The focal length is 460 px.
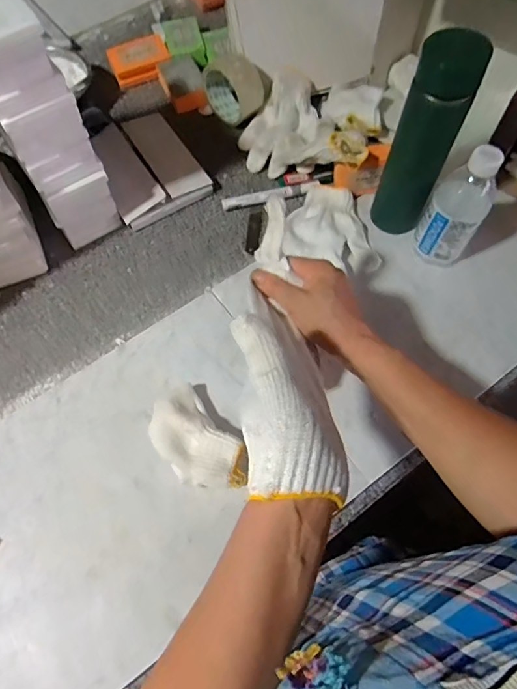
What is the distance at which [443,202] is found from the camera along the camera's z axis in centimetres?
54.2

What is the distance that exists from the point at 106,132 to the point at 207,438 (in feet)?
1.653

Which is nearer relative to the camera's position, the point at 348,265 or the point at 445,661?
the point at 445,661

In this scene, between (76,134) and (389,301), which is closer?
(76,134)

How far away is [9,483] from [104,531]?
0.120m

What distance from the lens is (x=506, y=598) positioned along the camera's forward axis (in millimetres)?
212

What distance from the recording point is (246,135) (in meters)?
0.733

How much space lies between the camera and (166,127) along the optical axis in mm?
726

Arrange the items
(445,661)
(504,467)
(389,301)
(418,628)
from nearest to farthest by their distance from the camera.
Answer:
(445,661)
(418,628)
(504,467)
(389,301)

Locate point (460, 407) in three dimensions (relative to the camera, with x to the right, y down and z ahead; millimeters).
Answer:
(160, 51, 372)

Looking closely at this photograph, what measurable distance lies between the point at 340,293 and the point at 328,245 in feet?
0.703

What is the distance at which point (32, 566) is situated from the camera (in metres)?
0.459

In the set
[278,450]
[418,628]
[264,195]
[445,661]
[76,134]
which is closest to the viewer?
[445,661]

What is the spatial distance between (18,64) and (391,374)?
17.03 inches

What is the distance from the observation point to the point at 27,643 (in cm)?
43.2

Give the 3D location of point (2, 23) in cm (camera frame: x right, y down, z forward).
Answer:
(-21.8, -27.3, 39.7)

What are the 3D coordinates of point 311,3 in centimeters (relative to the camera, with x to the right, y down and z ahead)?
(7.7, -49.7, 69.2)

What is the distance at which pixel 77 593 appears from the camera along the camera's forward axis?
0.448 metres

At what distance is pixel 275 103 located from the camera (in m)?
0.731

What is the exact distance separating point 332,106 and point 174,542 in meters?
0.667

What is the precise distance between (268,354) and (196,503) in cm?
24.9

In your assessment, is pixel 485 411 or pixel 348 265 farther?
pixel 348 265

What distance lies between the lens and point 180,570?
0.458 meters
